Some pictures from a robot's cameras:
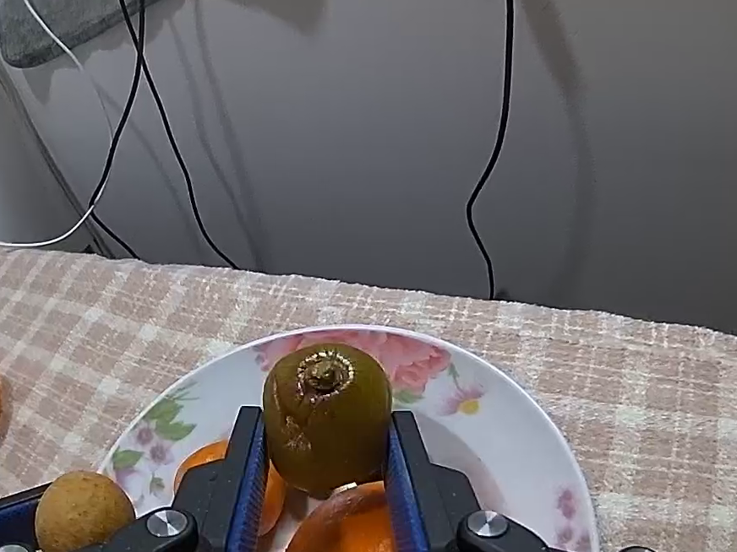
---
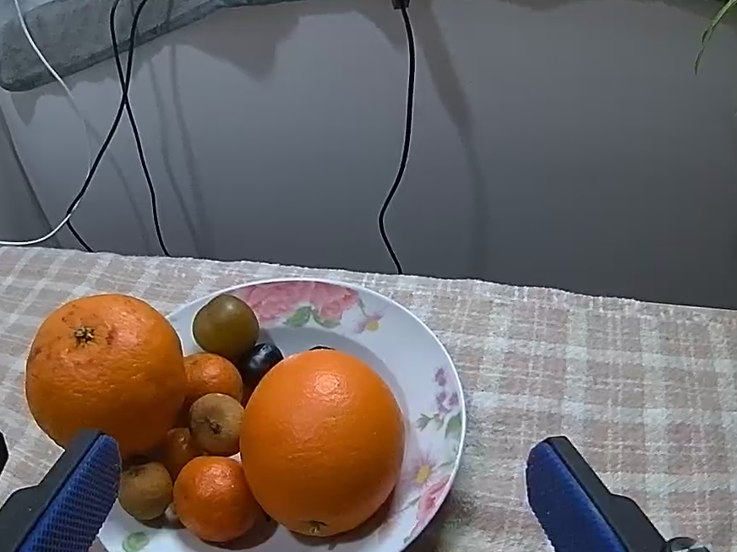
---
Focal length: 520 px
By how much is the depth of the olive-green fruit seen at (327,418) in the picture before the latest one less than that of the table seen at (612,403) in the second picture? 12.8 cm
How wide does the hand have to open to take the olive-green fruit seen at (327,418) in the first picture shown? 2.7 cm
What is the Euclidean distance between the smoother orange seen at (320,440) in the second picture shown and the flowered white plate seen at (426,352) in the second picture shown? 8.6 cm
